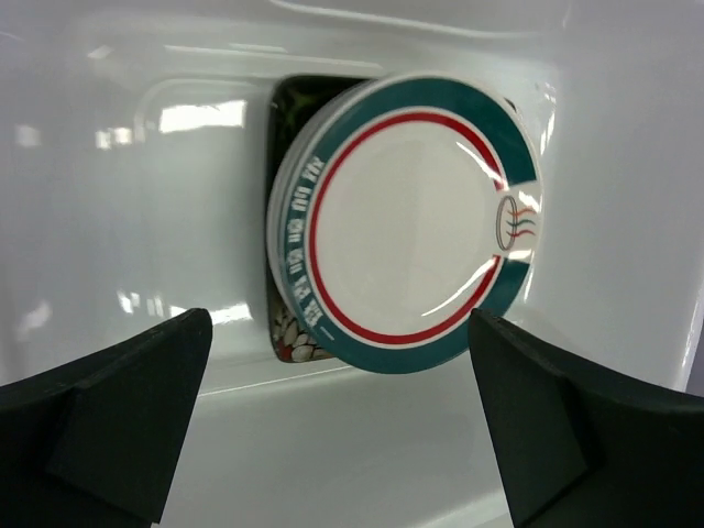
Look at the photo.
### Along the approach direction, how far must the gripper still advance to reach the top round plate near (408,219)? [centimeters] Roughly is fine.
13 centimeters

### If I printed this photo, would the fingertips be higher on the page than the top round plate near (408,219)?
no

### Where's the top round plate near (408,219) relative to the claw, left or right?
right

